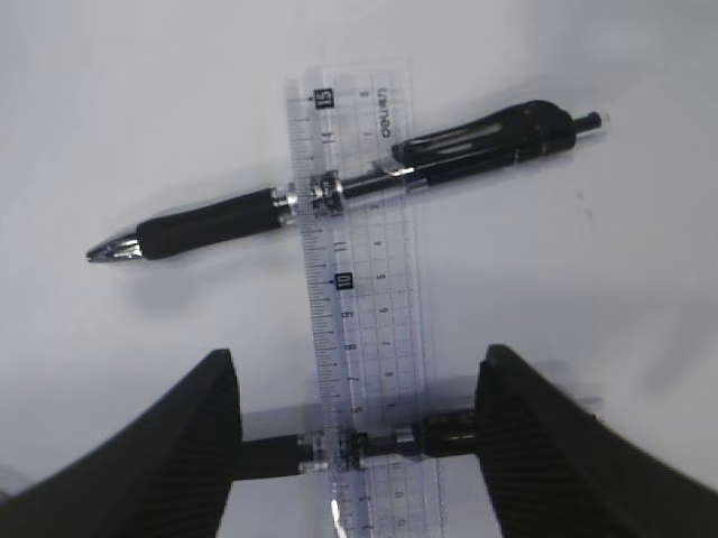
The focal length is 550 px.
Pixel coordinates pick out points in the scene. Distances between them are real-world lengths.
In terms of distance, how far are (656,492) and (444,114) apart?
113 millimetres

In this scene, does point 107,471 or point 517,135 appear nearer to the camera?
point 107,471

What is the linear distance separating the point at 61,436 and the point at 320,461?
80 millimetres

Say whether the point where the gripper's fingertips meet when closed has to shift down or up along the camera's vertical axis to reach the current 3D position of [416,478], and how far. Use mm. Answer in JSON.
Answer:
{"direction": "down", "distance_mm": 50}

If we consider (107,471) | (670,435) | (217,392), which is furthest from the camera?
(670,435)

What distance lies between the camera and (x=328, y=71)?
0.153 m

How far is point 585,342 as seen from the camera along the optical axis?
175mm

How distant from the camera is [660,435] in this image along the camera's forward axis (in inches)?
7.22

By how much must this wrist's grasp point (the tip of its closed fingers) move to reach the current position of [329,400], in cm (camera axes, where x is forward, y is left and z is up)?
(5.1, 0.9, -2.2)

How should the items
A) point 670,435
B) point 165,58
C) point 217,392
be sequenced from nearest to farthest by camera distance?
point 217,392 → point 165,58 → point 670,435

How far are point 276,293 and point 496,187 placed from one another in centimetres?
7.3

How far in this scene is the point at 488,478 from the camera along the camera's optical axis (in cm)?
11.2

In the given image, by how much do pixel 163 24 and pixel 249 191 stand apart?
0.162ft

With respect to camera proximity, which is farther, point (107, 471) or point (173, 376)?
point (173, 376)

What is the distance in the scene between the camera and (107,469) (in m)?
0.075

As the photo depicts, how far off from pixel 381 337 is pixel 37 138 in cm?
11.3

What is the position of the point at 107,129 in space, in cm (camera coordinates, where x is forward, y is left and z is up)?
(15.4, 7.0, 3.3)

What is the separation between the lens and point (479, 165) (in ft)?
0.502

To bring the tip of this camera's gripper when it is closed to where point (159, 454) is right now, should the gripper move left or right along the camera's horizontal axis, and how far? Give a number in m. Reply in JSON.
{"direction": "left", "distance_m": 0.027}

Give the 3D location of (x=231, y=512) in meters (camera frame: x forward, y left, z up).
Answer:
(0.181, 0.042, -0.086)

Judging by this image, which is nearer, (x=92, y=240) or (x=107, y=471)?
(x=107, y=471)

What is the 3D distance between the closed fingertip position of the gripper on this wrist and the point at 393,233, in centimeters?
5.3

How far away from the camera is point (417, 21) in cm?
15.2

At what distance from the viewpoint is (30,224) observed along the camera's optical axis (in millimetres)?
158

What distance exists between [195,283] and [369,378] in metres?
0.061

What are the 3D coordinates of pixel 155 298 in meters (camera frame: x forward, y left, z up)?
(0.164, 0.061, -0.015)

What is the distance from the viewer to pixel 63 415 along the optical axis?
17.0 centimetres
